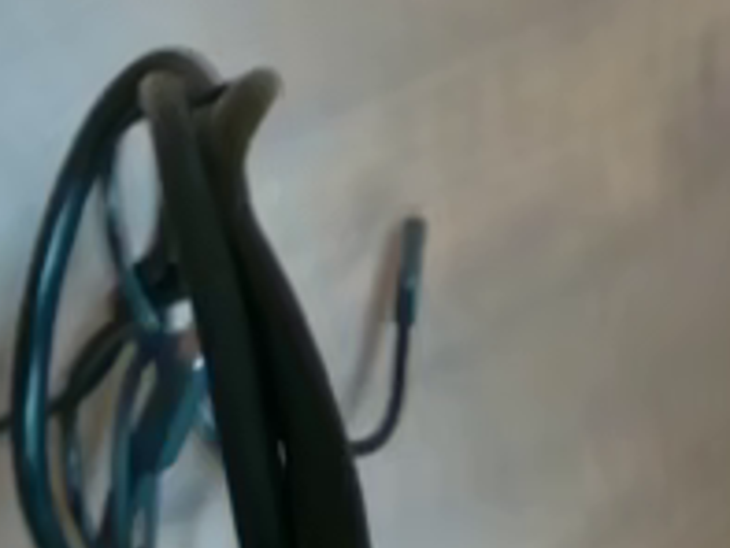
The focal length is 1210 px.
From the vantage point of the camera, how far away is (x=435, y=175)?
1.373ft

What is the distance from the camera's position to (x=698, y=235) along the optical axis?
0.450m

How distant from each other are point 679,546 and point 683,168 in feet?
0.457

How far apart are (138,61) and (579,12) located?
0.158 metres

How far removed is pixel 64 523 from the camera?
0.370 metres

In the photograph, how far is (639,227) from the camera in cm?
44.2

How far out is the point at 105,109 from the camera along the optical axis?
377 millimetres

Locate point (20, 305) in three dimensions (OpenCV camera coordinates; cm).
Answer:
(-10.7, 1.0, 37.2)

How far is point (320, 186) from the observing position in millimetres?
405

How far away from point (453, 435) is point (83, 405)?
128 millimetres

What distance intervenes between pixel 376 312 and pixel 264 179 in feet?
0.190

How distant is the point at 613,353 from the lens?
43.7 centimetres

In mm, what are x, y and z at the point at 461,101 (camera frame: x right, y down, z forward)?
(33, -58, 423)

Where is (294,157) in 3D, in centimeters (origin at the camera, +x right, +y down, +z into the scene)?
(-2.3, -3.8, 40.3)

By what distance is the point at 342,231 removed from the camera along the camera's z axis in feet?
1.335

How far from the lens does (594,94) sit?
1.440 feet

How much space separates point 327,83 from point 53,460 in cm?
15.2
